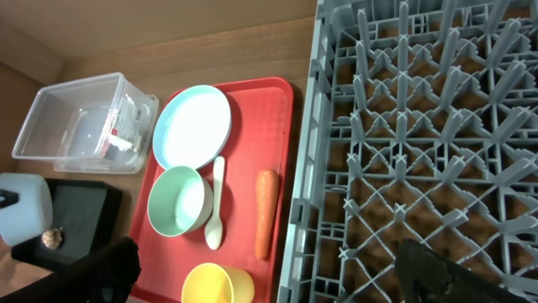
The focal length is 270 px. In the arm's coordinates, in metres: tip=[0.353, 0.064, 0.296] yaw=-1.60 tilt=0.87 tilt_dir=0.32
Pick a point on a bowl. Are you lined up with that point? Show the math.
Bowl: at (180, 203)
Spot straight below the gripper: (345, 255)
Error right in the image ≈ -0.297 m
Error up in the image ≈ 0.087 m
Image right, in the arm's axes = (cos(yaw), sin(yaw)) = (cos(-1.60), sin(-1.60)) = (-0.029, -1.000)
Image up, in the arm's axes = (-sin(yaw), cos(yaw)) = (1.000, -0.029)
Move = error right × image right + error up × image up = -0.297 × (-0.029, -1.000) + 0.087 × (1.000, -0.029) = (0.096, 0.294) m
New position = tip + move = (0.353, 0.064) + (0.096, 0.294) = (0.449, 0.358) m
Distance to move = √(0.096² + 0.294²) = 0.309 m
Lined up (within 0.02 m)? 0.309 ≥ 0.02, so no
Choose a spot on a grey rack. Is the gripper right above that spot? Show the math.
Grey rack: at (417, 164)
Spot straight below the gripper: (345, 255)
Error right in the image ≈ 0.093 m
Error up in the image ≈ 0.110 m
Image right, in the arm's axes = (cos(yaw), sin(yaw)) = (cos(-1.60), sin(-1.60)) = (-0.029, -1.000)
Image up, in the arm's axes = (-sin(yaw), cos(yaw)) = (1.000, -0.029)
Move = error right × image right + error up × image up = 0.093 × (-0.029, -1.000) + 0.110 × (1.000, -0.029) = (0.107, -0.096) m
New position = tip + move = (0.353, 0.064) + (0.107, -0.096) = (0.460, -0.032) m
Distance to move = √(0.107² + (-0.096)²) = 0.144 m
Lined up (within 0.02 m)? 0.144 ≥ 0.02, so no
